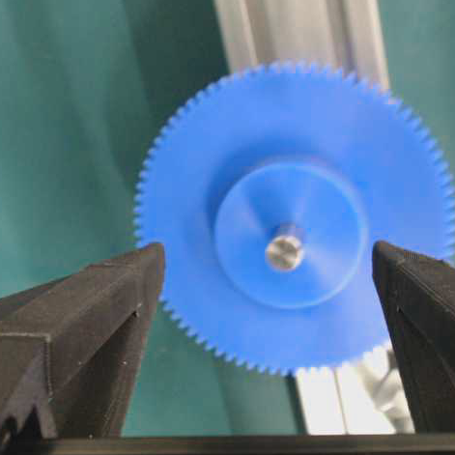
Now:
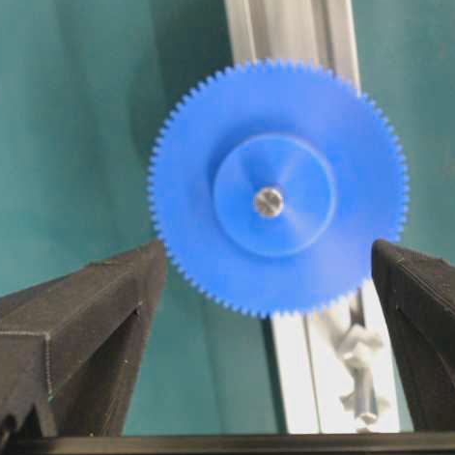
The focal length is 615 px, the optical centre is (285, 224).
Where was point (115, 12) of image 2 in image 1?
[81, 9]
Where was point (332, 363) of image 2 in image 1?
[368, 414]
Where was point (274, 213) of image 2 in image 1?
[292, 265]
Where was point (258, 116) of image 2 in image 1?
[264, 137]
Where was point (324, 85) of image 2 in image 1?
[344, 94]
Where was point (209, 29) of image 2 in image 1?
[197, 24]
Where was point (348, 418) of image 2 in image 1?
out of view
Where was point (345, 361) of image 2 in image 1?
[384, 412]
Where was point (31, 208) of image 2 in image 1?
[5, 247]
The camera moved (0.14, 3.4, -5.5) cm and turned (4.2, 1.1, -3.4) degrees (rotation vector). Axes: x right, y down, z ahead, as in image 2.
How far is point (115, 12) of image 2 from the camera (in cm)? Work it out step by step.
Match in image 1: (81, 9)
Lens distortion: small
Without the rotation = (81, 9) rotated by (-4.2, -1.1, 3.4) degrees = (84, 45)
Parallax in y = 45 - 12 = 33 px
Pixels from centre = 45 - 224 = -179 px
Depth = (focal length · move down - pixels from centre · move ahead) / parallax = (615 · 3.4 - (-179) · (-5.5)) / 33 = (2091 - 984.5) / 33 = 1106.5 / 33 = 33.5 cm
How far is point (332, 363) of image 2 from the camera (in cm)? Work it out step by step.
Match in image 1: (368, 414)
Lens distortion: small
Without the rotation = (368, 414) rotated by (-4.2, -1.1, 3.4) degrees = (345, 469)
Parallax in y = 469 - 363 = 106 px
Pixels from centre = 469 - 224 = 245 px
Depth = (focal length · move down - pixels from centre · move ahead) / parallax = (615 · 3.4 - 245 · (-5.5)) / 106 = (2091 - (-1347.5)) / 106 = 3438.5 / 106 = 32.4 cm
